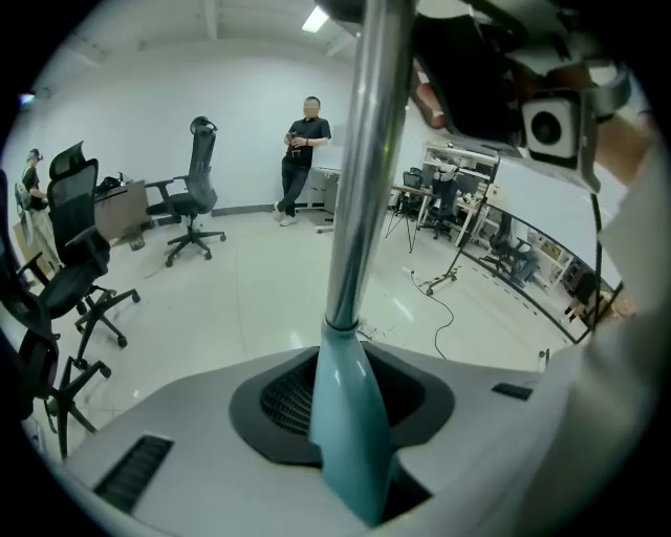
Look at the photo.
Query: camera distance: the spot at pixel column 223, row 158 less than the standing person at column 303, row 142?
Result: No.
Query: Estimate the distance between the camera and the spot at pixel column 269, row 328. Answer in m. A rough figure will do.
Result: Approximately 0.8 m.
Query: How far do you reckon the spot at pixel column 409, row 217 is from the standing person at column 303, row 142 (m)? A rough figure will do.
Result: Approximately 2.9 m.
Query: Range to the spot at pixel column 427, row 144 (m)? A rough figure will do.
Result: Approximately 3.0 m.
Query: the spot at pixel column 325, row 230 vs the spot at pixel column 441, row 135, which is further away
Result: The spot at pixel column 441, row 135.
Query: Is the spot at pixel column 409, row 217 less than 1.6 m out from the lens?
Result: No.
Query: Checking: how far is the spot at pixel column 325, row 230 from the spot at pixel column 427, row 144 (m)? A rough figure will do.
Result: Approximately 3.6 m.
